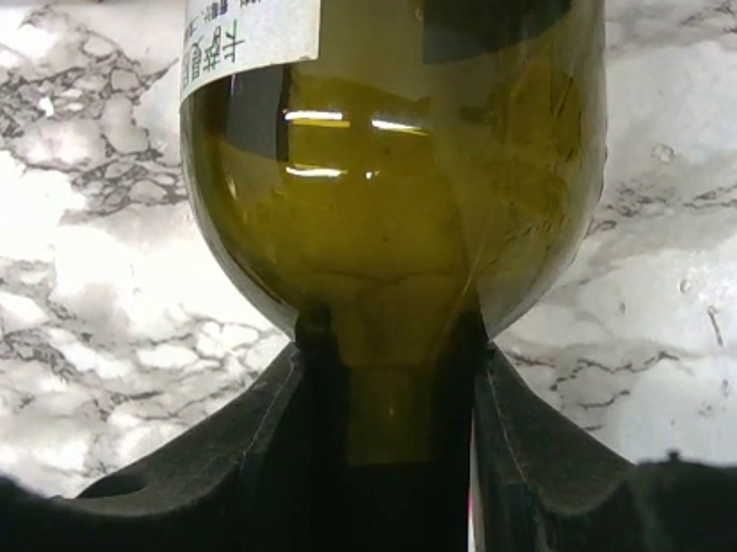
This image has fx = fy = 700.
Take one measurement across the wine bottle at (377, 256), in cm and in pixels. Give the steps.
Physical span ≈ 5.8 cm
Opposite edges: (216, 256), (572, 256)
Span in pixels = 572 - 216 = 356 px
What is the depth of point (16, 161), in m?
0.268
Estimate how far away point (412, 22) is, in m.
0.093
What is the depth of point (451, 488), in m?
0.115
